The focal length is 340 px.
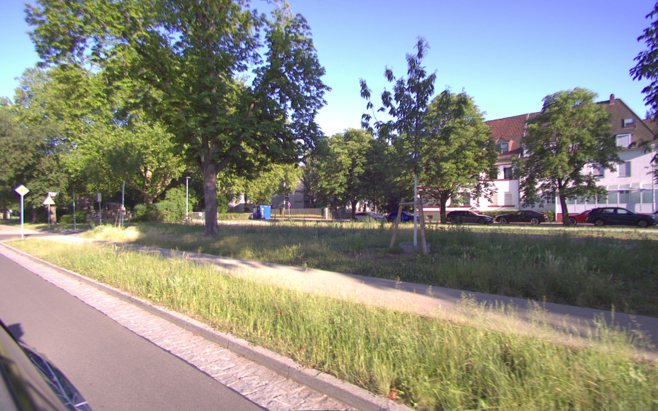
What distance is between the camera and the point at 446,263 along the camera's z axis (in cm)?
724

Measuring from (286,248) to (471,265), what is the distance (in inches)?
236

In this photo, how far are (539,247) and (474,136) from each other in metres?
24.9

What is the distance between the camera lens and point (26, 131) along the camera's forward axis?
31033mm

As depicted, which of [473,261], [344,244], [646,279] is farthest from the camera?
[344,244]

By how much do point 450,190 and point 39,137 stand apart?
119 ft

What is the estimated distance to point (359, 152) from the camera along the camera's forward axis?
3868cm

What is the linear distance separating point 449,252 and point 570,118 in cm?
2389

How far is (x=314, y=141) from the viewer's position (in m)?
16.4

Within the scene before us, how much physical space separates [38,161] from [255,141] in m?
31.1

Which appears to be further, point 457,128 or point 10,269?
point 10,269

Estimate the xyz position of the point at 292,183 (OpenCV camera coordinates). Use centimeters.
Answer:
(-545, -349, 5964)

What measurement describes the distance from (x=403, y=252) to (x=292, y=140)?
31.8 feet

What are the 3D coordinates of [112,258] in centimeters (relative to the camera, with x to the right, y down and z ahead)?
(-603, 152, 978)

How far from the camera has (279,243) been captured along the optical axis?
12.6m

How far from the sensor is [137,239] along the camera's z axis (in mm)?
16679

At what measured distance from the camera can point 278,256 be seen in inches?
387

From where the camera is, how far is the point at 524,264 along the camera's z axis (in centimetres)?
659

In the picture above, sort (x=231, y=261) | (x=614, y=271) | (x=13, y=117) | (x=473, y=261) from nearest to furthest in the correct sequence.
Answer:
(x=614, y=271), (x=473, y=261), (x=231, y=261), (x=13, y=117)

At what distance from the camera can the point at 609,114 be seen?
25.6 meters

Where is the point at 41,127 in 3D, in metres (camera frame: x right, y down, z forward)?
(-28.35, -7.46, 34.37)

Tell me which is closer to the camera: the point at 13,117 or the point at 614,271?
the point at 614,271
